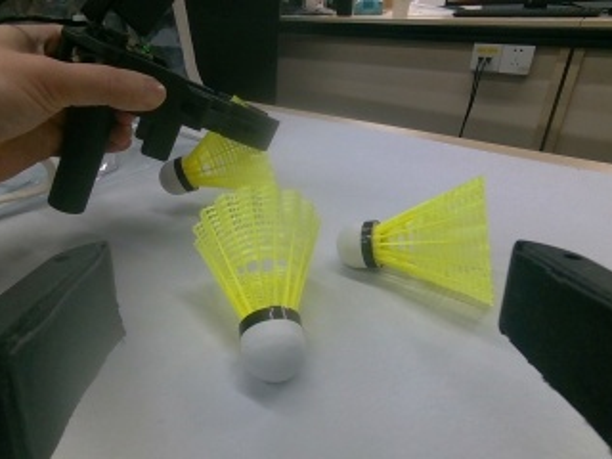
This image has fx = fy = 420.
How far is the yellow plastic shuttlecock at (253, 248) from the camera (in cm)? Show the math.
True size ≈ 7.7 cm
Endpoints: (241, 361), (260, 188)
Size in the image = √((260 − 241)² + (361 − 188)²) = 174 px
Distance = focal length × true size / size in the image = 420 × 7.7 / 174 = 18.6 cm
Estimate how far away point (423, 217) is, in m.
0.21
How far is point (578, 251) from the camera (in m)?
0.25
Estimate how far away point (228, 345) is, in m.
0.19
